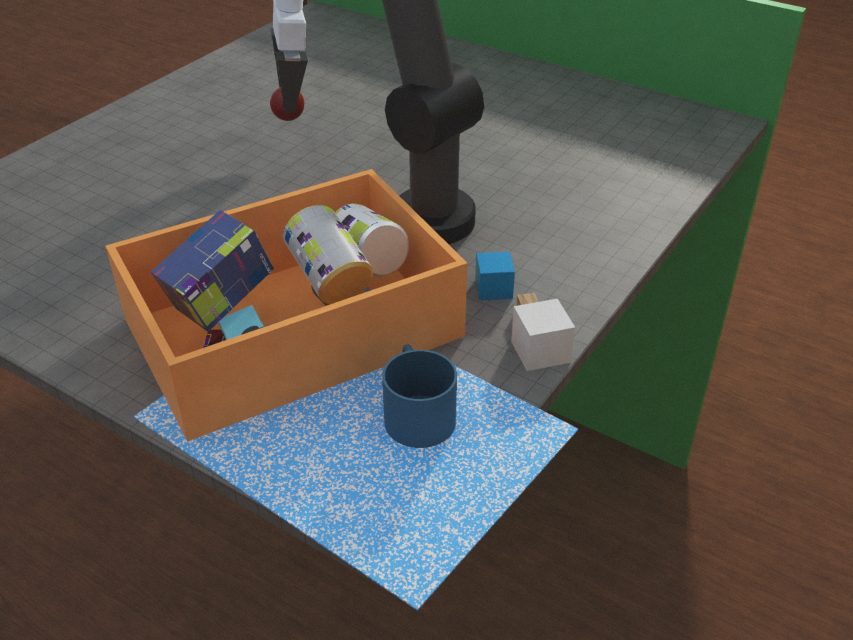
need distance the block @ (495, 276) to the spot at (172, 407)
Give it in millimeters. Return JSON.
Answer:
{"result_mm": 457}
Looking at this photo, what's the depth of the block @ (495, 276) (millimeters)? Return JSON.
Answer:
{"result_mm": 1282}
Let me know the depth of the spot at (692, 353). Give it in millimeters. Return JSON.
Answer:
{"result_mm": 2097}
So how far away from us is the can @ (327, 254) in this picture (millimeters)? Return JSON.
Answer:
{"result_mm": 1132}
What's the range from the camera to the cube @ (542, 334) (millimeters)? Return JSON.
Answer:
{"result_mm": 1164}
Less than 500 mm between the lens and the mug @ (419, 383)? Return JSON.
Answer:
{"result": false}
